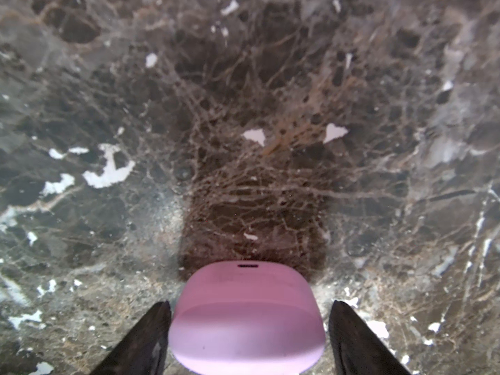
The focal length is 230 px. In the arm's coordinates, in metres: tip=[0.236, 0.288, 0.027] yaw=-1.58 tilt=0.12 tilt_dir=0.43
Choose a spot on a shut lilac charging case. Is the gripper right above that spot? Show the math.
Shut lilac charging case: pixel (247, 321)
Where the gripper would land: (245, 314)
Offset right in the picture ≈ 0.001 m
Offset up in the picture ≈ 0.009 m, ignoring height (the point only appears below the landing spot because of the viewpoint)
Picture right, in the arm's axes = (cos(yaw), sin(yaw)) = (cos(-1.58), sin(-1.58)) = (-0.009, -1.000)
Picture up, in the arm's axes = (-sin(yaw), cos(yaw)) = (1.000, -0.009)
Move = offset right × picture right + offset up × picture up = 0.001 × (-0.009, -1.000) + 0.009 × (1.000, -0.009) = (0.009, -0.001) m
Goal = tip + move = (0.236, 0.288) + (0.009, -0.001) = (0.245, 0.287) m
Distance to move = √(0.009² + (-0.001)²) = 0.009 m
Lined up (within 0.02 m)? 0.009 < 0.02, so yes
